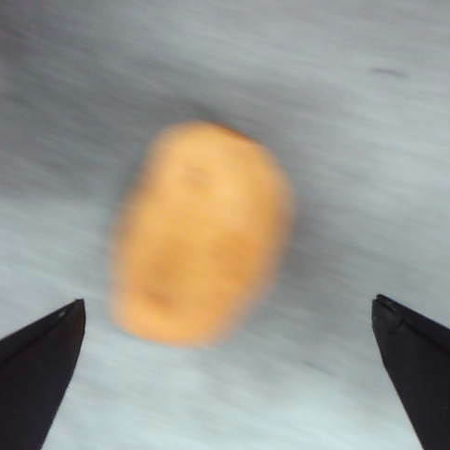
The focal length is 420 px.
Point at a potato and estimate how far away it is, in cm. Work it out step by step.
Pixel: (201, 230)
Opposite edges: (159, 340), (238, 133)
Span in the image = √((238 − 159)² + (340 − 133)²) = 222 px
Actual span ≈ 9.4 cm
Distance = focal length × actual span ÷ span in the image = 420 × 9.4 ÷ 222 = 17.8 cm
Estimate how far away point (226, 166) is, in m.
0.159
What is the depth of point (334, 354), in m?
0.235
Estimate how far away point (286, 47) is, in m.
0.177
